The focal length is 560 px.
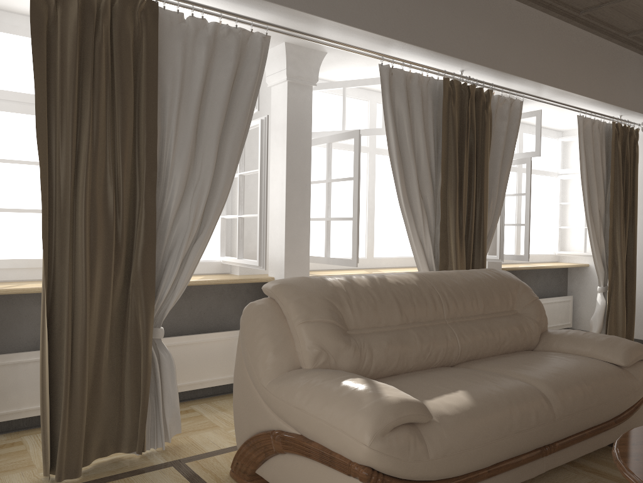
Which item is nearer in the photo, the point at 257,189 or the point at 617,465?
the point at 617,465

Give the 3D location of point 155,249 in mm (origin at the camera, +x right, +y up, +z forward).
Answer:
(-800, -41, 2682)

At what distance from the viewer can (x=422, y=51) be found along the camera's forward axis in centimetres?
364

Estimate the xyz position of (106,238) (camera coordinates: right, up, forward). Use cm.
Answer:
(-98, 1, 255)

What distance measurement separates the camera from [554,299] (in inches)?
236

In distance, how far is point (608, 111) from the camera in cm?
532

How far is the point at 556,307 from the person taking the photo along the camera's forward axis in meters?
6.02

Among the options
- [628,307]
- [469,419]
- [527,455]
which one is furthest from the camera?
[628,307]

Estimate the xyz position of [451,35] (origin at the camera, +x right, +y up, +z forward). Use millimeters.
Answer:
(874, 1380, 3737)

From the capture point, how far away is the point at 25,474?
8.22 ft

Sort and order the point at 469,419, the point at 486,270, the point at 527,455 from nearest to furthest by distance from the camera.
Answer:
the point at 469,419
the point at 527,455
the point at 486,270

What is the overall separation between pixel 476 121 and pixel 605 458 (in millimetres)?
2391

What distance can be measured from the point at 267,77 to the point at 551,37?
7.74ft

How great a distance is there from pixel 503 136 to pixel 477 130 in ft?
1.17

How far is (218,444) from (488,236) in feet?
8.46

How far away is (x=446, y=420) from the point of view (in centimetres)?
204

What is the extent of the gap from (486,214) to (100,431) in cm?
292

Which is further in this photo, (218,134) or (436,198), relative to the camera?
(436,198)

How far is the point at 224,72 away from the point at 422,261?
1855 mm

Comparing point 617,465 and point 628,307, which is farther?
point 628,307

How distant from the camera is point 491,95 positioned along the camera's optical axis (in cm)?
419

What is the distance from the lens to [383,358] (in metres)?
2.49

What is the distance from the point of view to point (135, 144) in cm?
268
